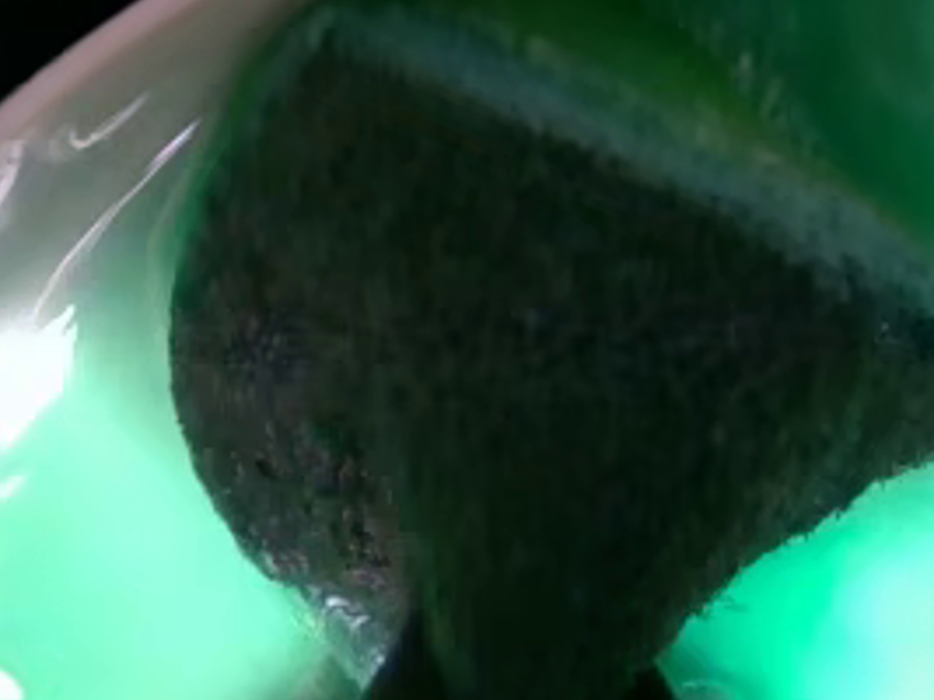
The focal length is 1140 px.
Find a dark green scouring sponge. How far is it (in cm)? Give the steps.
Location: (568, 341)
Edges: (255, 68), (719, 588)
Size in pixels = sqrt((719 - 255)^2 + (588 - 68)^2) = 697 px
Actual size ≈ 5.2 cm
Distance = focal length * actual size / size in pixels = 1140 * 5.2 / 697 = 8.5 cm
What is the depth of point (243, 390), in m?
0.09
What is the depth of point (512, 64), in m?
0.08
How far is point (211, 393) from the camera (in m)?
0.09
